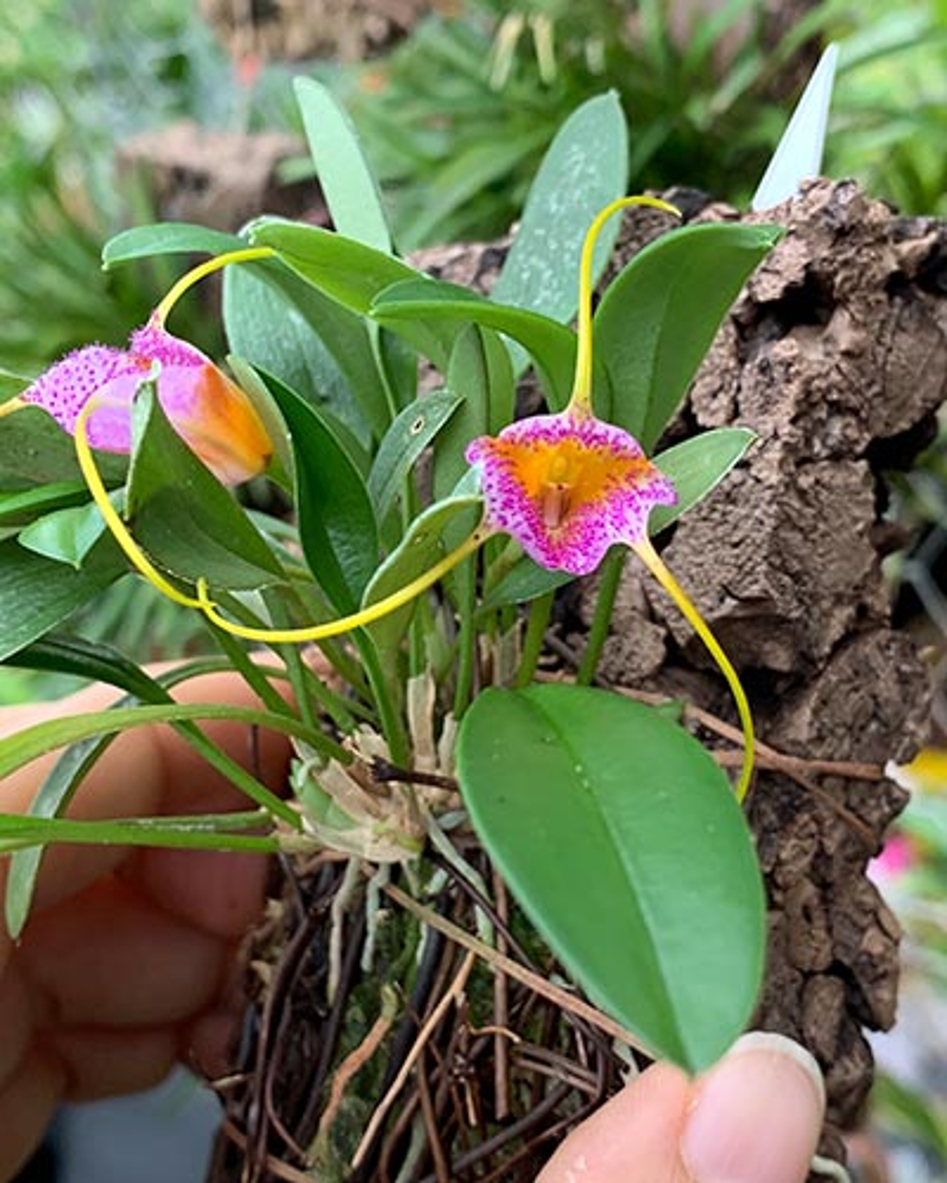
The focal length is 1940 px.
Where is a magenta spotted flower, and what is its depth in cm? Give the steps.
Pixel: (178, 398)
Opposite edges: (48, 370), (266, 434)
Size in the image = sqrt((266 - 48)**2 + (434 - 370)**2) = 227 px
Actual size ~ 2.7 cm
Distance = focal length * actual size / size in the image = 1940 * 2.7 / 227 = 23.1 cm
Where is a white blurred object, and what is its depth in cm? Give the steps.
Pixel: (801, 138)
Opposite edges: (765, 209), (836, 46)
Size in the image = sqrt((836 - 765)**2 + (209 - 46)**2) = 178 px
Actual size ~ 2.4 cm
Distance = focal length * actual size / size in the image = 1940 * 2.4 / 178 = 26.2 cm
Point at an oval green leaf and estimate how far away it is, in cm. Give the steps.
Pixel: (623, 860)
Opposite edges: (514, 694), (737, 1035)
Size in the image = sqrt((737 - 514)**2 + (1035 - 694)**2) = 407 px
Actual size ~ 3.9 cm
Distance = focal length * actual size / size in the image = 1940 * 3.9 / 407 = 18.6 cm
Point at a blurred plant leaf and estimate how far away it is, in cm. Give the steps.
Pixel: (567, 211)
Opposite edges: (529, 308), (614, 93)
Size in the image = sqrt((614 - 529)**2 + (308 - 93)**2) = 231 px
Actual size ~ 3.2 cm
Distance = focal length * actual size / size in the image = 1940 * 3.2 / 231 = 26.9 cm
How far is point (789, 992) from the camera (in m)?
0.276
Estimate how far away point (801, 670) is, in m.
0.279
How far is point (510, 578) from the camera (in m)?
0.246
